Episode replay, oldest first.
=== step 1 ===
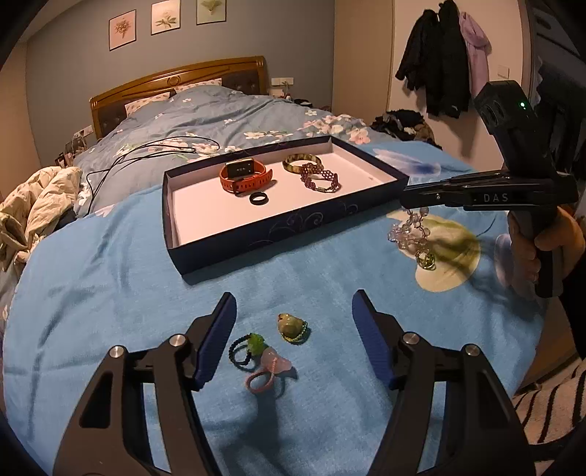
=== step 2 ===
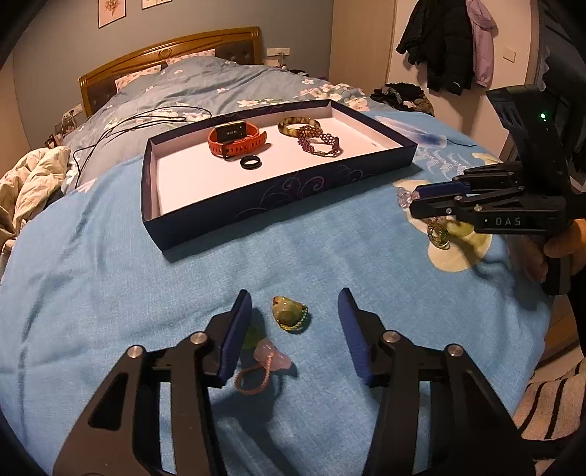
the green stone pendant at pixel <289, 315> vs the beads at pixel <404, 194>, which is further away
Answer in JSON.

{"result": "beads"}

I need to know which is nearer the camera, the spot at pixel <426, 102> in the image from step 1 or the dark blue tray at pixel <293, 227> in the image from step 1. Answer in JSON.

{"result": "dark blue tray at pixel <293, 227> in the image from step 1"}

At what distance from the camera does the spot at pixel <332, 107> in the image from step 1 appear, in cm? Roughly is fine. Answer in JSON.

{"result_cm": 245}

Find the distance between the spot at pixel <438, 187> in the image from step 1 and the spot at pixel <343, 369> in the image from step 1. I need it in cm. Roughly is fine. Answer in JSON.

{"result_cm": 17}

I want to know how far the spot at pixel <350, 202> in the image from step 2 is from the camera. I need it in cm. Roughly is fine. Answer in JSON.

{"result_cm": 20}

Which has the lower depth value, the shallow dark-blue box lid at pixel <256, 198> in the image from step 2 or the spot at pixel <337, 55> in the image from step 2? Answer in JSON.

{"result": "shallow dark-blue box lid at pixel <256, 198> in the image from step 2"}

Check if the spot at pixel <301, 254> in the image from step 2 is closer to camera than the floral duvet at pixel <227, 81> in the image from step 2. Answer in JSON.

{"result": true}

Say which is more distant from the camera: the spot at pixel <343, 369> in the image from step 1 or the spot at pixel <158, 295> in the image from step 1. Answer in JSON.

{"result": "spot at pixel <158, 295> in the image from step 1"}

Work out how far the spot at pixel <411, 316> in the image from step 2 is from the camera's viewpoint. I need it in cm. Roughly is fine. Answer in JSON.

{"result_cm": 13}

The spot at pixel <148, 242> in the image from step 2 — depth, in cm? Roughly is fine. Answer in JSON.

{"result_cm": 16}

